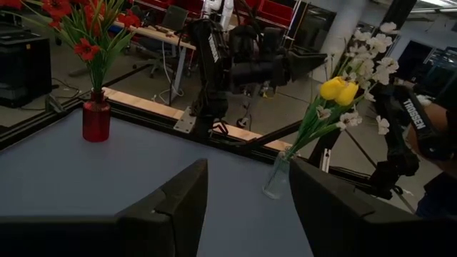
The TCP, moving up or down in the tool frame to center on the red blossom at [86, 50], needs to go 5 cm up.
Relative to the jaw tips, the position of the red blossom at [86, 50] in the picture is higher.
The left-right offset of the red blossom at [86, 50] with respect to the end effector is 24 cm to the left.
